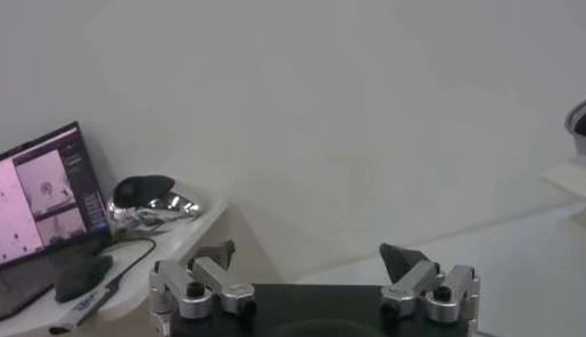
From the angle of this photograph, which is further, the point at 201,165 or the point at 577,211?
the point at 201,165

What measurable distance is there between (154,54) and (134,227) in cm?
33.8

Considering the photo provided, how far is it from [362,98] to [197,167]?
1.170 feet

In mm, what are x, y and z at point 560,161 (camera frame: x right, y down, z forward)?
(458, -13, 634)

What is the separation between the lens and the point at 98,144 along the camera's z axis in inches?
31.30

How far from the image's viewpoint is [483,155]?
2.143 feet

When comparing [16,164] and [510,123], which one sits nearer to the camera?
[510,123]

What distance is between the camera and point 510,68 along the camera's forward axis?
1.997ft

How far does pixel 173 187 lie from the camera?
28.45 inches

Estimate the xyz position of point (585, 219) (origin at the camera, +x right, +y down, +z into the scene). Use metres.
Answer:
(0.291, 0.050, 0.369)

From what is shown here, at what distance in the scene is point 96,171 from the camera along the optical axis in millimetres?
814

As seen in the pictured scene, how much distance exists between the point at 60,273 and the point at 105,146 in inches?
12.49

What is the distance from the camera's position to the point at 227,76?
0.702 meters

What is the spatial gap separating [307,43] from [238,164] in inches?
10.52

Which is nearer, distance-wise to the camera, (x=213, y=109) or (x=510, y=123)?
(x=510, y=123)

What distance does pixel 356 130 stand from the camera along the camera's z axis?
683 mm

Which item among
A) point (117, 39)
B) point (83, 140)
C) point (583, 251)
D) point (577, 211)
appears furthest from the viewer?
point (83, 140)

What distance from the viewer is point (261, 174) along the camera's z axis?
0.743m

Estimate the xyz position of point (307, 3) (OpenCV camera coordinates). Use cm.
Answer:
(2.6, -28.5, 64.0)

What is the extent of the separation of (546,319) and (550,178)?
201mm

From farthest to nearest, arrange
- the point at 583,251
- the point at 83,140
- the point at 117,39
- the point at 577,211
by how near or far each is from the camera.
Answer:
the point at 83,140, the point at 117,39, the point at 577,211, the point at 583,251

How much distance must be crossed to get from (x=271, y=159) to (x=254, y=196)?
86mm

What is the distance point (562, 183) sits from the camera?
0.339 metres
